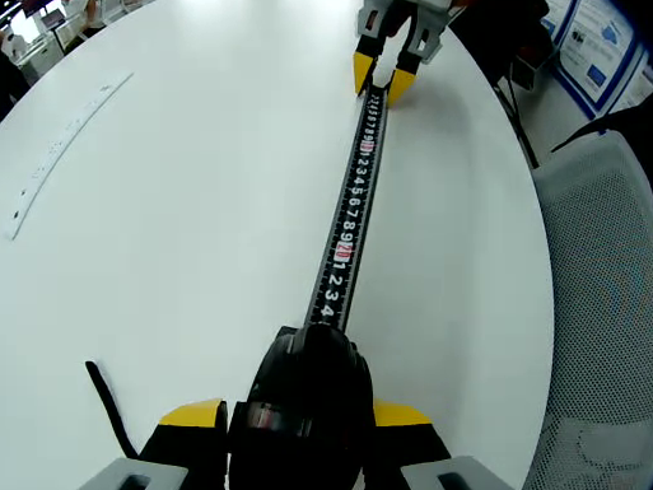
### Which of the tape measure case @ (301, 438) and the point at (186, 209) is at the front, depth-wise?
the tape measure case @ (301, 438)

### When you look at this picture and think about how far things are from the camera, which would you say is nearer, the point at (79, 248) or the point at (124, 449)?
the point at (124, 449)

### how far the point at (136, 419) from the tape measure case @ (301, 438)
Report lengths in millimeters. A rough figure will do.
144 mm

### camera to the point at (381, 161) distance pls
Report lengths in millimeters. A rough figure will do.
228 mm

